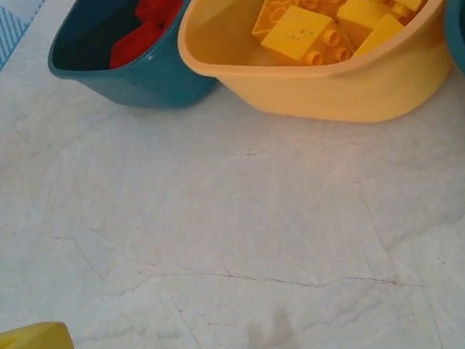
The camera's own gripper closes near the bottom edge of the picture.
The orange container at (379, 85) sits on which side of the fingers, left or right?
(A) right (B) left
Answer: A
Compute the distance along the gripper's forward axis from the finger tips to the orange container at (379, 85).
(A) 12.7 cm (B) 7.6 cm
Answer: A
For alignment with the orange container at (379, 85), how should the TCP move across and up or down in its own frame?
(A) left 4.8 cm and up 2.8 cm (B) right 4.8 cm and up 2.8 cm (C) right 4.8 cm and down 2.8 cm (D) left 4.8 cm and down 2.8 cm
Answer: B
